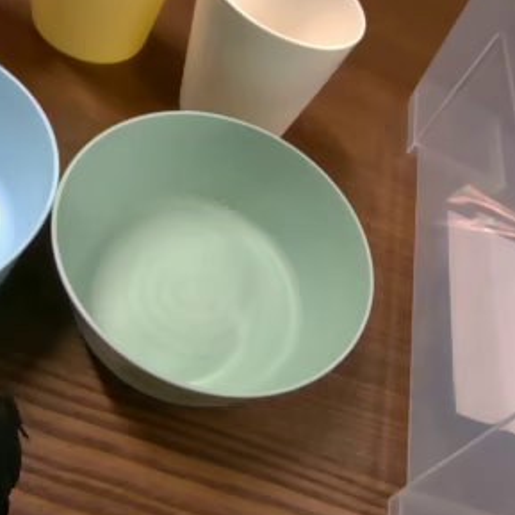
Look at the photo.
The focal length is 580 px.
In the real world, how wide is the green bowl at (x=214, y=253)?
11.5cm.

